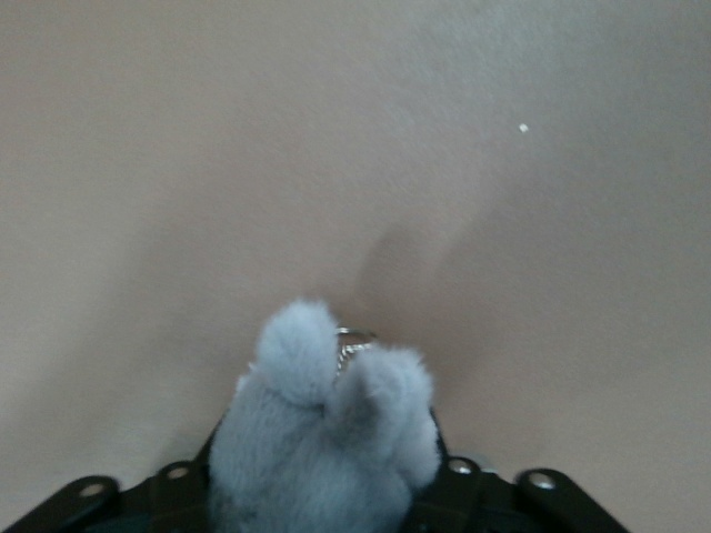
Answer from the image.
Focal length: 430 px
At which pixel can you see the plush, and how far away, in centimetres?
(323, 445), 10.5 centimeters
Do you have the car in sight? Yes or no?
No
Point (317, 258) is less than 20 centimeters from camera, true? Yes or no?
Yes
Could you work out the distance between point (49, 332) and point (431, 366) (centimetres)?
Straight line: 14.8 centimeters.
